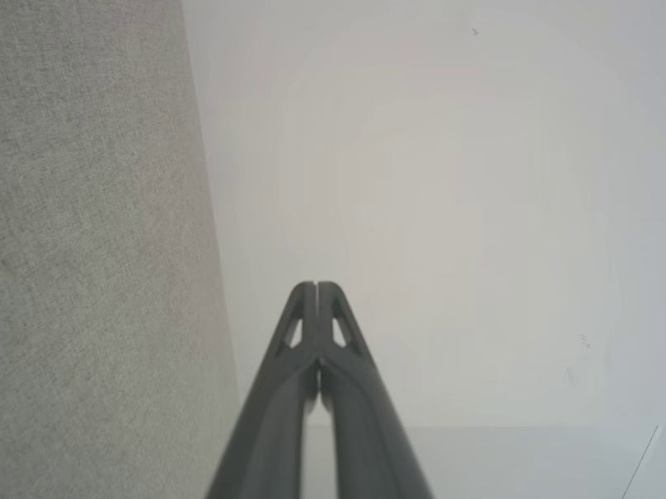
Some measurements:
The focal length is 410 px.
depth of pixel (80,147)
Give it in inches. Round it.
8 in
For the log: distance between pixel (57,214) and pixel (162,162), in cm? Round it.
12 cm
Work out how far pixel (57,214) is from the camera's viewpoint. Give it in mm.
191 mm
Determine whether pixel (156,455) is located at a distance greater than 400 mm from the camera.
no
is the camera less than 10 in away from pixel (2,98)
yes
